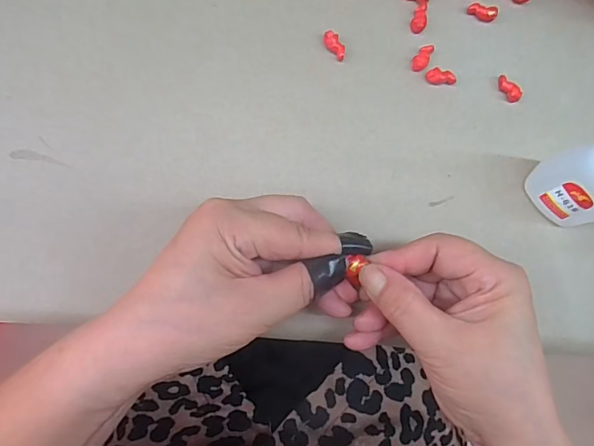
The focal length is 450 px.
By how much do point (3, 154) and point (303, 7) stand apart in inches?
7.38

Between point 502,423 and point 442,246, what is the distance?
0.083m

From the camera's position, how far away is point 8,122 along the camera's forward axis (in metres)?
0.253

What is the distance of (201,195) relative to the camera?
0.852 ft

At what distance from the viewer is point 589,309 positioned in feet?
0.889

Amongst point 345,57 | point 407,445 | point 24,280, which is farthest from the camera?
point 407,445

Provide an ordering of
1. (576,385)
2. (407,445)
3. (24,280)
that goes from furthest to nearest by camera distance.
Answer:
(576,385), (407,445), (24,280)

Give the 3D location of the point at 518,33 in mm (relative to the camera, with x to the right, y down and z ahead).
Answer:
(144, -123, 286)

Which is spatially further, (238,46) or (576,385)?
(576,385)

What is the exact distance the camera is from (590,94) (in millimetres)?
288

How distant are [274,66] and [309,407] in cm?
23.7

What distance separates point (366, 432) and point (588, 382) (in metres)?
1.101

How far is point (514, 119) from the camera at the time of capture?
0.922ft

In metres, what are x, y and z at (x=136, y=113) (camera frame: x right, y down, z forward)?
(-0.090, -0.061, 0.259)

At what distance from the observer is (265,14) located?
271mm

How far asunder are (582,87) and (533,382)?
20.4 cm

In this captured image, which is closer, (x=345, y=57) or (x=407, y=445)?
(x=345, y=57)

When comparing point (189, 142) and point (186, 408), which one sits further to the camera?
point (186, 408)

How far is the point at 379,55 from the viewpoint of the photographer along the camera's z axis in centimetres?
27.4

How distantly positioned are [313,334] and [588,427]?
4.102ft

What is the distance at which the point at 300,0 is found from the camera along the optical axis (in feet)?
0.902

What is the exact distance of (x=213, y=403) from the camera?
1.146ft

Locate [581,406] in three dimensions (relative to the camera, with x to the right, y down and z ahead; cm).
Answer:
(75.3, 48.6, 115.1)
